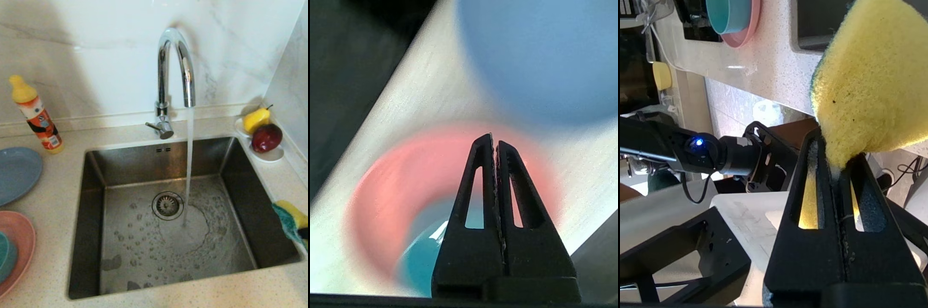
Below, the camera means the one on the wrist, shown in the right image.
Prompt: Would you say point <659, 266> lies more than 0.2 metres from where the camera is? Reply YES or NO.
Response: YES

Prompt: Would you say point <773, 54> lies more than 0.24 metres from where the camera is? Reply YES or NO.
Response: YES

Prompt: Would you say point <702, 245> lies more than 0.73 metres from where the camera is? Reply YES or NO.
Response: NO

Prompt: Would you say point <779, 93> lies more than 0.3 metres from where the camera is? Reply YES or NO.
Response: YES

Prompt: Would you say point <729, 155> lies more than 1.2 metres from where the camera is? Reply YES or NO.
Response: NO

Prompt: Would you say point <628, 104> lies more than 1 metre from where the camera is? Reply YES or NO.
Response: YES

